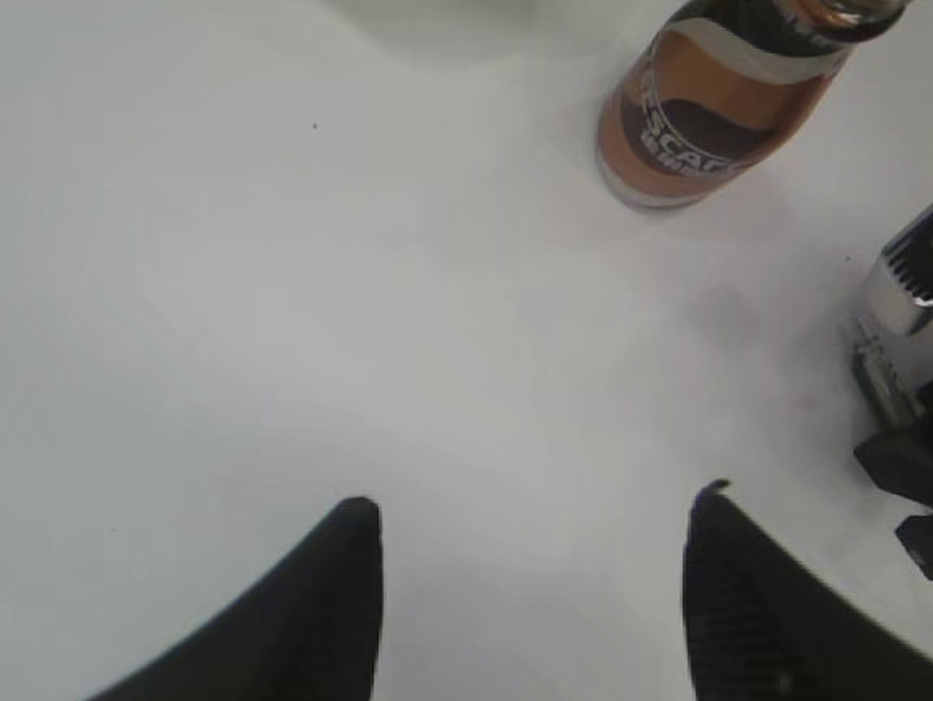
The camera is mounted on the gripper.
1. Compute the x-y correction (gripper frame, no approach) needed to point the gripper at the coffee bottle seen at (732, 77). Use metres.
0.060m right / 0.060m up
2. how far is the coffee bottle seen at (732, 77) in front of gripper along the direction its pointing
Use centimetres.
approx. 15.3cm
